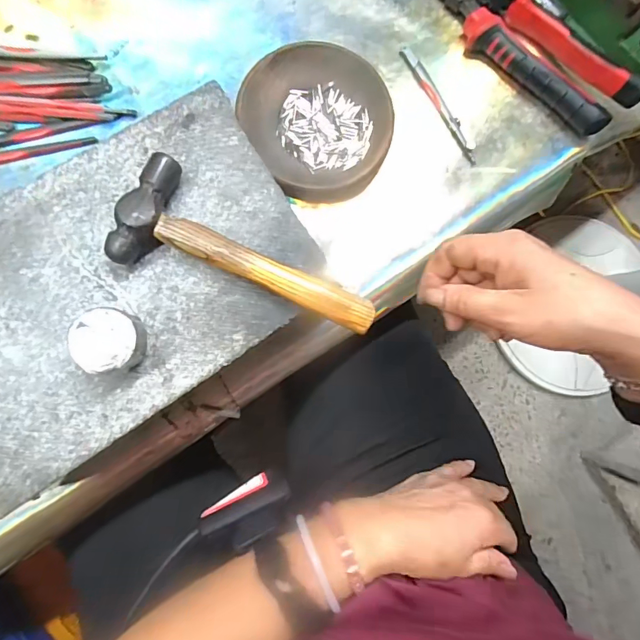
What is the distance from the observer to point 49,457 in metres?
0.237

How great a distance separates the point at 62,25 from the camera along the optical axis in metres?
0.319

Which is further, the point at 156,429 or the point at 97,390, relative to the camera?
the point at 156,429

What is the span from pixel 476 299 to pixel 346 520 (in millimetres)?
176

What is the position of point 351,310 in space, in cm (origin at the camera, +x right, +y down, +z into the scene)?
(1.8, -0.5, 25.3)

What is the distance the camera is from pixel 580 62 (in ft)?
1.126

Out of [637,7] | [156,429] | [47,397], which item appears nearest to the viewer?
[47,397]

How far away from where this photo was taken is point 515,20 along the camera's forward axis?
13.82 inches

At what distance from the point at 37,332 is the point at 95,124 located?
161 mm

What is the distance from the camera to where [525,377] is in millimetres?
881

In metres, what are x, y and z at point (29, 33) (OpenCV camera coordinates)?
(-0.211, -0.207, 0.315)

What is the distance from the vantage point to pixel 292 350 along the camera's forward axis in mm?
322

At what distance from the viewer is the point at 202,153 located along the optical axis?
0.863 feet

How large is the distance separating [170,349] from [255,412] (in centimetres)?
66.5

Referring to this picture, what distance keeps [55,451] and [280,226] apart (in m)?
0.179

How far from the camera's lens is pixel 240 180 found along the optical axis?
265 mm

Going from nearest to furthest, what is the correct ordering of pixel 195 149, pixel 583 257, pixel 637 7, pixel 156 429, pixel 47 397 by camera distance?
1. pixel 47 397
2. pixel 195 149
3. pixel 156 429
4. pixel 637 7
5. pixel 583 257

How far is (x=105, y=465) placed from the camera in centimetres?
29.5

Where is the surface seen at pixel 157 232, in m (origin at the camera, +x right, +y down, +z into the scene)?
(-0.089, -0.048, 0.240)

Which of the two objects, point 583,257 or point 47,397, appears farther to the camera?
point 583,257

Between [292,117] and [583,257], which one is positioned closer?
[292,117]

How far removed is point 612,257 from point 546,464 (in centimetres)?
42.4

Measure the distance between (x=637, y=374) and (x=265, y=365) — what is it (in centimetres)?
23.3
